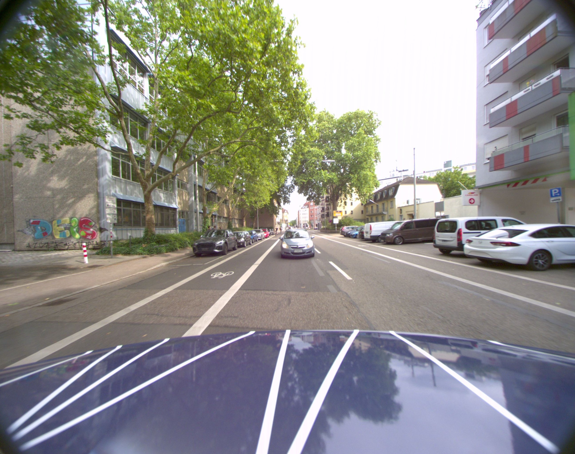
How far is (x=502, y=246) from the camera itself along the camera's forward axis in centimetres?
661

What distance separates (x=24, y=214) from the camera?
1409cm

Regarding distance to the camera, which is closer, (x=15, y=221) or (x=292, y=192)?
(x=15, y=221)

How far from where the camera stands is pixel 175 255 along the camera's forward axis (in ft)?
42.0

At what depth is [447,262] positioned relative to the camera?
8.88m

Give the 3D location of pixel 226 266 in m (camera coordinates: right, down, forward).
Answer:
(-2.86, 1.70, 9.28)

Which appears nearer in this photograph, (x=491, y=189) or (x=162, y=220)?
(x=491, y=189)

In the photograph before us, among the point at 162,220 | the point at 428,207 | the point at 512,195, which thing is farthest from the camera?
the point at 428,207

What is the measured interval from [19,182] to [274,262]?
1921cm

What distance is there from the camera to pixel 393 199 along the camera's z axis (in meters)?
46.1

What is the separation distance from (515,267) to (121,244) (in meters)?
21.9

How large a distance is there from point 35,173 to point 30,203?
2097 mm

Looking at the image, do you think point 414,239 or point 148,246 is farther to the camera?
point 414,239

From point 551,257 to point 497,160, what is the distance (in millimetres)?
9299

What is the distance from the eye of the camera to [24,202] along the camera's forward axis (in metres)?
14.1

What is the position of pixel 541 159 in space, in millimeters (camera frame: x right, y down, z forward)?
(12946, -3563, 10323)

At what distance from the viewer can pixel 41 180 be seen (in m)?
14.0

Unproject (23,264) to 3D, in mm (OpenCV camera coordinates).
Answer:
(-12701, 1699, 9676)

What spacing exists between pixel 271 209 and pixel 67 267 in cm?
4288

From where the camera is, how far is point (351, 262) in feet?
30.0

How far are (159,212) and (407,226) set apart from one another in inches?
916

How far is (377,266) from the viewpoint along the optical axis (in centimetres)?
826

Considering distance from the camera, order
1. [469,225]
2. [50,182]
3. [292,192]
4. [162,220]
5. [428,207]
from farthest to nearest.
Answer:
[292,192] → [428,207] → [162,220] → [50,182] → [469,225]
